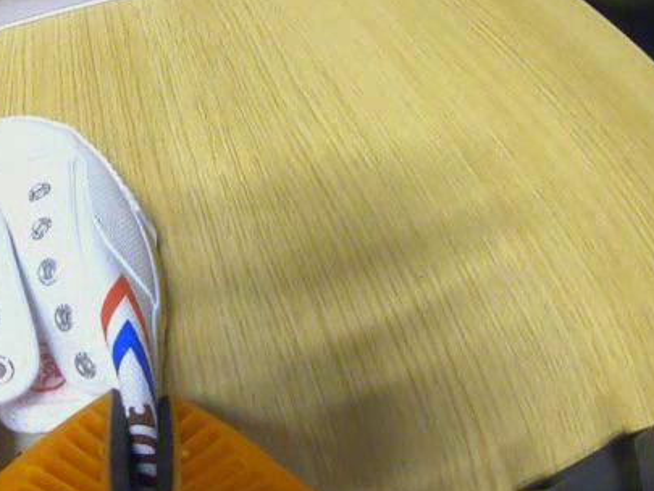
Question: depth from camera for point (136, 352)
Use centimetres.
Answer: 14.2

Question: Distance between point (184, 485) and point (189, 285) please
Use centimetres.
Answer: 10.3

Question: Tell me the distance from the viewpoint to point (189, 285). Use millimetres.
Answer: 192

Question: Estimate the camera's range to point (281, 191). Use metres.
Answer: 0.216

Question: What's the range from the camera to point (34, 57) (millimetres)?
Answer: 262

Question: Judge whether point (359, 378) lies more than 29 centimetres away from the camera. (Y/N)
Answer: N

